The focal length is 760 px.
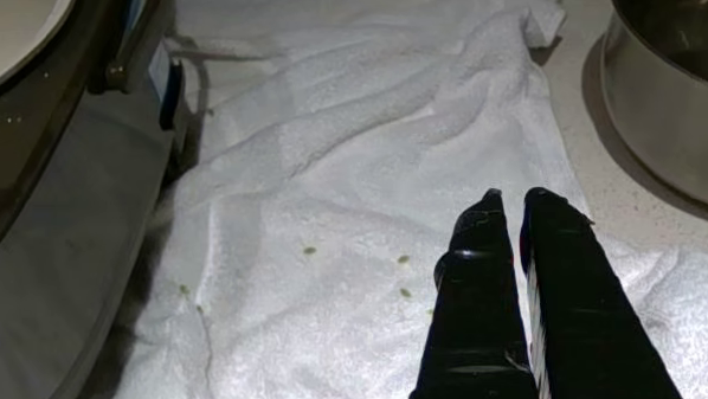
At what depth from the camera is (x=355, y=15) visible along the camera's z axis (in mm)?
661

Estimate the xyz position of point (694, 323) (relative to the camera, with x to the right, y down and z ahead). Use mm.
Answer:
(167, 61, 356)

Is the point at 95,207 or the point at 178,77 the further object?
the point at 178,77

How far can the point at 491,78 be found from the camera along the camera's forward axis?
0.598 meters

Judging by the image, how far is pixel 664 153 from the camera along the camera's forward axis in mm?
494

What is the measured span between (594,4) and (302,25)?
0.255 metres

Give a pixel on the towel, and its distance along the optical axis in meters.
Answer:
(368,211), 0.527 meters

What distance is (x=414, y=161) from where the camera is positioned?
0.560 meters

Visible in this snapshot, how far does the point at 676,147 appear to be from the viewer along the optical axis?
0.482m

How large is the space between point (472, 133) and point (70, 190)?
0.292 meters

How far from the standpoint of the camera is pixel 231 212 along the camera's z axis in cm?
53.6

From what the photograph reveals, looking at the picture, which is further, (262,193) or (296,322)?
(262,193)

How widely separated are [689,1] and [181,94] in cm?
39.0

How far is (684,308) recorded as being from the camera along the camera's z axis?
363mm

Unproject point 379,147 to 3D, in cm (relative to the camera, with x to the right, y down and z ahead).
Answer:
(2.0, -3.7, 57.0)

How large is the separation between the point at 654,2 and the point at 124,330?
441 mm

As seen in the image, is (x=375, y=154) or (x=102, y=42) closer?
(x=102, y=42)

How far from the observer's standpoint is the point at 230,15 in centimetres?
68.7
